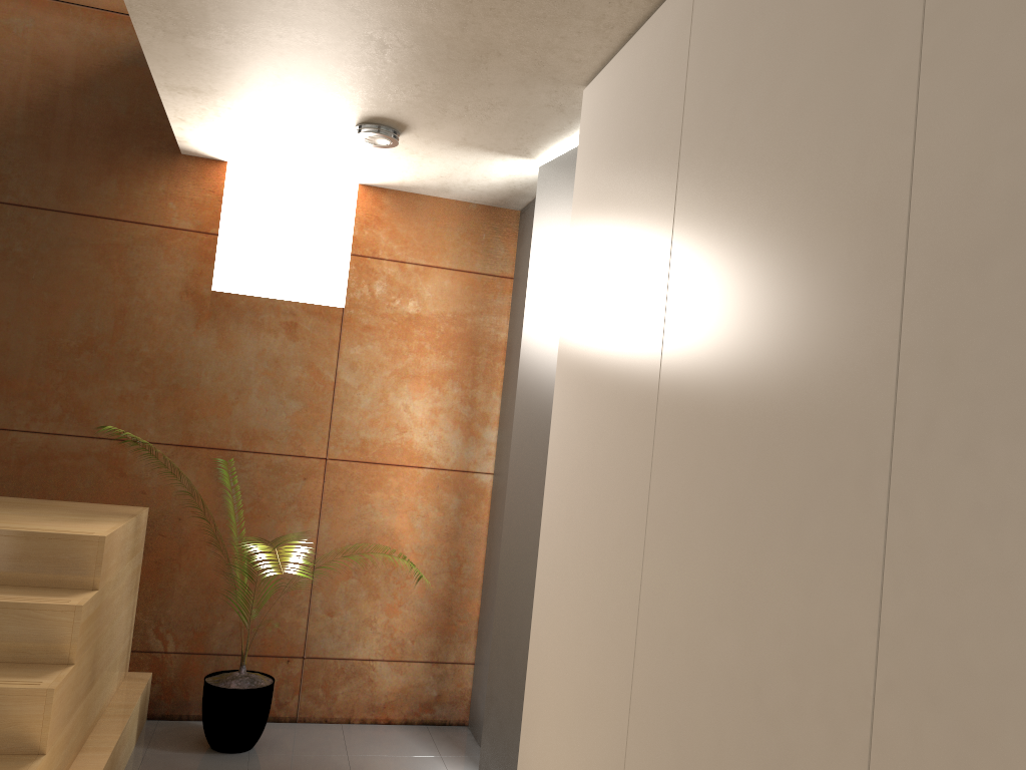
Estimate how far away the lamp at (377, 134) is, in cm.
346.2
